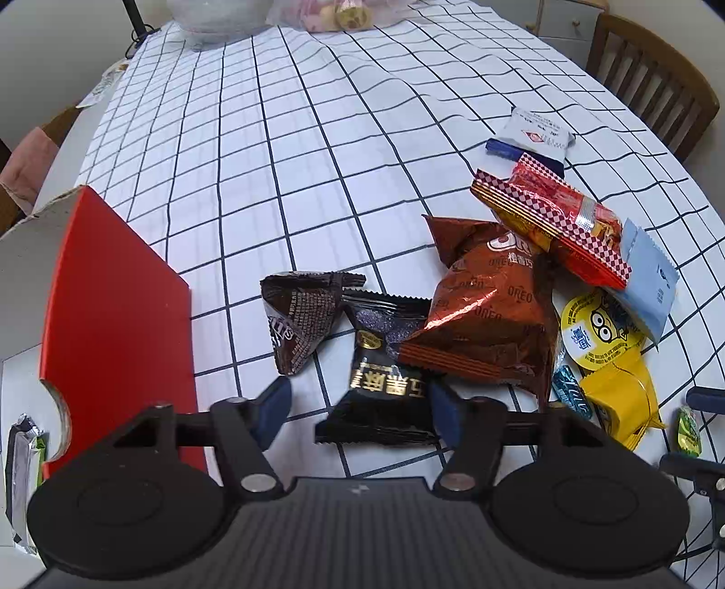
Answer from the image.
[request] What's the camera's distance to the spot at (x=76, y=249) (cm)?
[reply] 10.0 cm.
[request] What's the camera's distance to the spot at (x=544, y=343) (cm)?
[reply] 13.0 cm.
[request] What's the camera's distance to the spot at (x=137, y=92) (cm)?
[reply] 38.0 cm.
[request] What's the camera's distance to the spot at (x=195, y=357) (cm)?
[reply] 18.5 cm.
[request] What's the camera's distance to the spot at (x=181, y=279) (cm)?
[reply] 19.2 cm.
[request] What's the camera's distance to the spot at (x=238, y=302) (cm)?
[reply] 19.8 cm.
